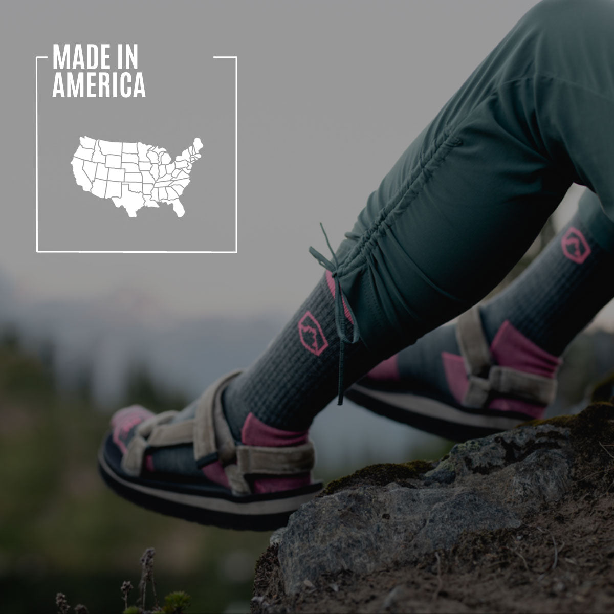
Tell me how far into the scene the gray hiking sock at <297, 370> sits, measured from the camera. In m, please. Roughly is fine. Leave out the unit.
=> 0.91
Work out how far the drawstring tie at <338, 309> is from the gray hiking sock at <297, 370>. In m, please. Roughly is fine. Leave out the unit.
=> 0.10
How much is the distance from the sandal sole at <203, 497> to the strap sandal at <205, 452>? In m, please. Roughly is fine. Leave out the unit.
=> 0.06
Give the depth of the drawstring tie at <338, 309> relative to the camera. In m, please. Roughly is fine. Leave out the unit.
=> 0.85
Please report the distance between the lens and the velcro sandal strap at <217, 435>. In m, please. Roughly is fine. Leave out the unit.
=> 1.03
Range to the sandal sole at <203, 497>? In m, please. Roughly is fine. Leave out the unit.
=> 1.05
